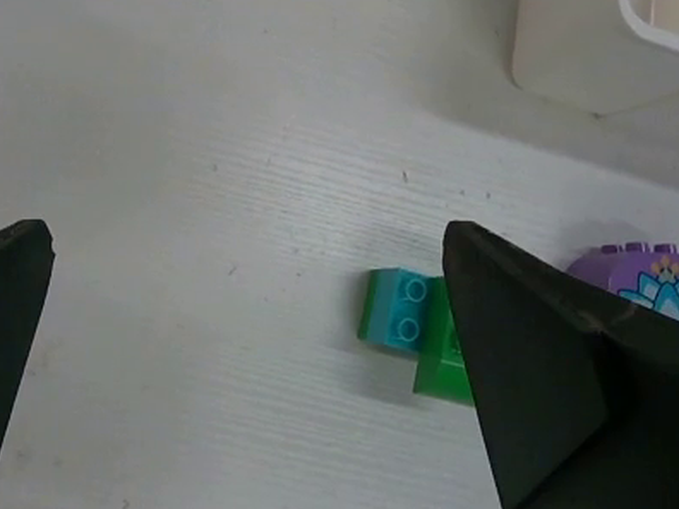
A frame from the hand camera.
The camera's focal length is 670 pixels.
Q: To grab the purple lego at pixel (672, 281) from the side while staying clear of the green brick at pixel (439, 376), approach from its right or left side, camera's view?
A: Right.
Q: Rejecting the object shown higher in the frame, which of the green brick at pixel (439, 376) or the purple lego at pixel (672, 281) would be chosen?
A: The green brick.
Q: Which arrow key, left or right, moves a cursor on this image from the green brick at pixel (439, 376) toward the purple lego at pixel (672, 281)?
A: Right.
